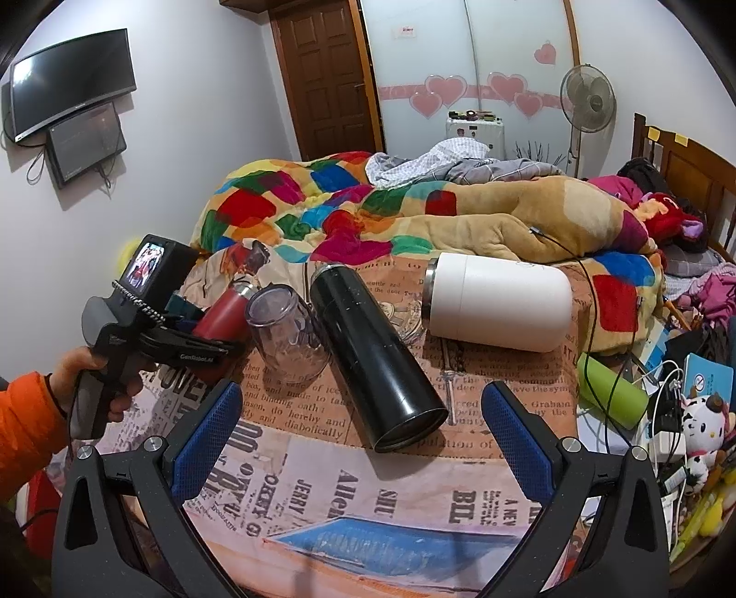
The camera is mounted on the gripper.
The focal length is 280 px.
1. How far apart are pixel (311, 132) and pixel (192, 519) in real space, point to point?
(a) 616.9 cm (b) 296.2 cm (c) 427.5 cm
(b) 296.2 cm
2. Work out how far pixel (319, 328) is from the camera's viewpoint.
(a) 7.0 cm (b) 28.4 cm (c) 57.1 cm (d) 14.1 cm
(b) 28.4 cm
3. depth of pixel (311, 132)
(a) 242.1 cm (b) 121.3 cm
(a) 242.1 cm
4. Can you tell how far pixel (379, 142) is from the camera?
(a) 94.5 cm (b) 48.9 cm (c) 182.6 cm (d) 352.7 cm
(c) 182.6 cm
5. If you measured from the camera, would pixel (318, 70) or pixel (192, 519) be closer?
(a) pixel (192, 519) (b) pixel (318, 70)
(a) pixel (192, 519)
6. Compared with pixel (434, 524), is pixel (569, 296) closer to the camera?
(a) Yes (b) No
(b) No
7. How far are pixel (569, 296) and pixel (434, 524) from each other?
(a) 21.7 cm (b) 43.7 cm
(a) 21.7 cm
